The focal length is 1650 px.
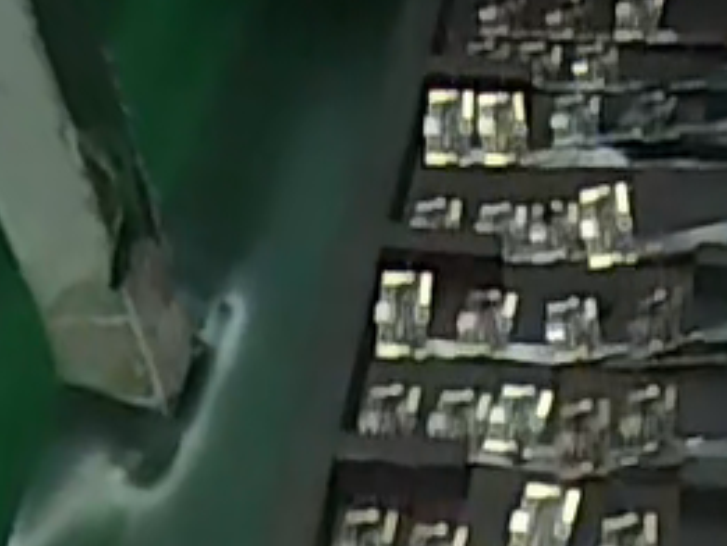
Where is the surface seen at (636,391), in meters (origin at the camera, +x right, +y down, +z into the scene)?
(0.111, 0.048, 0.664)

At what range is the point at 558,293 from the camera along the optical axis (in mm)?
709

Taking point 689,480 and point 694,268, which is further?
point 694,268

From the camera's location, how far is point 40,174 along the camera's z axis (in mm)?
592

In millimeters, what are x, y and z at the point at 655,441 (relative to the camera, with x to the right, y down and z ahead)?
(115, 66, 641)

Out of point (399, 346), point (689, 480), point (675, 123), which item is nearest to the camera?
point (689, 480)

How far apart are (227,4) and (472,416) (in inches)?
14.44

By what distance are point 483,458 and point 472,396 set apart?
1.25 inches

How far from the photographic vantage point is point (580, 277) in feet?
2.350

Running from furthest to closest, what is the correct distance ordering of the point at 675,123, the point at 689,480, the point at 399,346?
1. the point at 675,123
2. the point at 399,346
3. the point at 689,480

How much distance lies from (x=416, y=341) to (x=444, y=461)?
0.079 metres

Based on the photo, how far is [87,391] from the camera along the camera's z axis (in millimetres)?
680

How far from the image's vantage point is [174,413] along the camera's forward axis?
0.689 metres

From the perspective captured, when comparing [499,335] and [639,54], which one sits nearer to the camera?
[499,335]

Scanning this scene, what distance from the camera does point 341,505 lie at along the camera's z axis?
631 millimetres

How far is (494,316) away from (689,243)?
94 millimetres

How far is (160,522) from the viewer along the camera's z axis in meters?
0.649

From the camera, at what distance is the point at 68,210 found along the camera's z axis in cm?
60.0

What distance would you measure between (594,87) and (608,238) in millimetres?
110

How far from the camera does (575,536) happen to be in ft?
2.017

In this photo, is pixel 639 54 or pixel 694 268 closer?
pixel 694 268

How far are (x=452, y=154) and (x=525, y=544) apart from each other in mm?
232

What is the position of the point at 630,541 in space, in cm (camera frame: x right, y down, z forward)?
(10.0, 10.1, 60.8)
